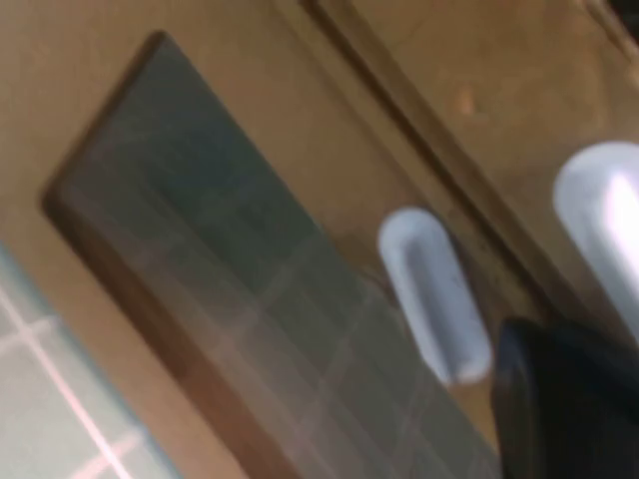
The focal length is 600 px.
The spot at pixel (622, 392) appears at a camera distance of 75mm.
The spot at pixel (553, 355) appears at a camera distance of 88mm.
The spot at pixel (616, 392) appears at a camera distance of 74mm.
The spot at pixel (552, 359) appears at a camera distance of 87mm.
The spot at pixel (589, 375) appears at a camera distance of 81mm.
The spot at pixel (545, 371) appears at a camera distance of 81mm.
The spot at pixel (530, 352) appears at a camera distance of 90mm.
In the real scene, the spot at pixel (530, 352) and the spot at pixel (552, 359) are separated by 4mm, point to point.
